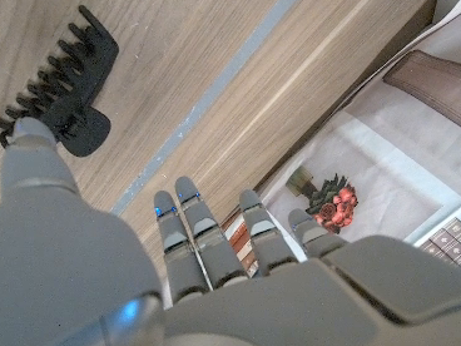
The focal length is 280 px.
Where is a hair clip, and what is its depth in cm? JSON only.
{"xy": [62, 94], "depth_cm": 18.4}
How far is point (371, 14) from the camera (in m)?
0.344
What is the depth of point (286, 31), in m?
0.293
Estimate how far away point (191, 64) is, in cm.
26.3
